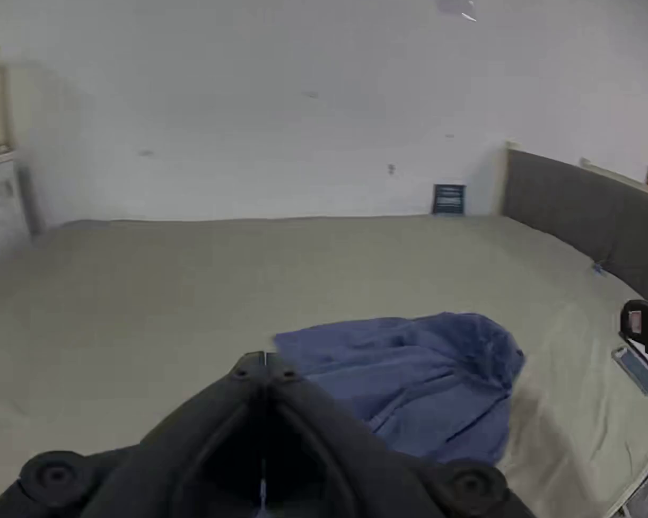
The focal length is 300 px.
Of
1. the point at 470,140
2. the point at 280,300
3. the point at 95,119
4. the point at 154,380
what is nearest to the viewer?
the point at 154,380

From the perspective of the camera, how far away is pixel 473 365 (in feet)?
1.516

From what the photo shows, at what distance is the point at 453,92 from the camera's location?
1096 mm

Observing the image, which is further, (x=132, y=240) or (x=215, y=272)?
(x=132, y=240)

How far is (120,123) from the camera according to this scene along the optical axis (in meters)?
0.872

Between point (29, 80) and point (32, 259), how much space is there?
0.800 metres

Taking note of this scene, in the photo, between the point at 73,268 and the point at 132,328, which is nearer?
the point at 132,328

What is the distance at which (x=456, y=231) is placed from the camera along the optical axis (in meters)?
1.069

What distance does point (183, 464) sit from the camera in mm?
53

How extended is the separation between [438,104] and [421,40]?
0.278m

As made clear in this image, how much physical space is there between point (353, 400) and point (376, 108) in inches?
40.85

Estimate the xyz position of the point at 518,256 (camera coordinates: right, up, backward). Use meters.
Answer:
(0.631, -0.007, -0.857)

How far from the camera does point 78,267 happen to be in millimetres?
684

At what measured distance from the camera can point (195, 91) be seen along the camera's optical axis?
0.897m

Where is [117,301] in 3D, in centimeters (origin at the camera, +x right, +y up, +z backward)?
(-45.7, -10.8, -56.6)

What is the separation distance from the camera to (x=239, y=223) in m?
1.090

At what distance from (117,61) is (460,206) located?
1583 mm

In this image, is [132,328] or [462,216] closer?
[132,328]

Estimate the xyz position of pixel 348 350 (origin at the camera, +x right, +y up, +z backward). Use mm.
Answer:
(44, -152, -490)

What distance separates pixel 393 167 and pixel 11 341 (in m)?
1.348

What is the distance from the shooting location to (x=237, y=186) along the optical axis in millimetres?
1082

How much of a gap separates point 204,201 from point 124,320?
67.0cm

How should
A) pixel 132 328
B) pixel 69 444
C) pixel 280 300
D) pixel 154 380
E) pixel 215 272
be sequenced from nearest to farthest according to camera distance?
pixel 69 444
pixel 154 380
pixel 132 328
pixel 280 300
pixel 215 272
